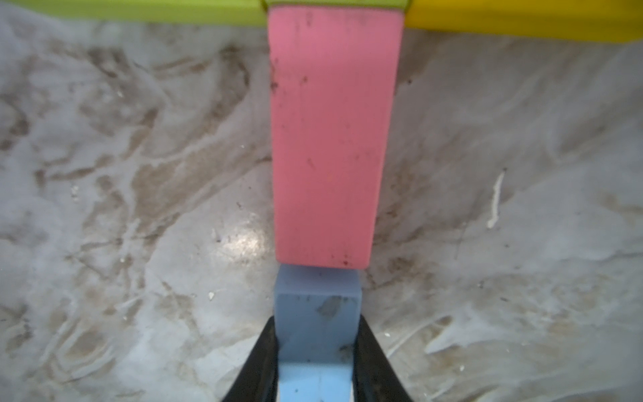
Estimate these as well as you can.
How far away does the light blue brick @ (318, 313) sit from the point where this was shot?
0.074 m
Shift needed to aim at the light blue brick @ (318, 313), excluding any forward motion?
0.000 m left, then 0.023 m up
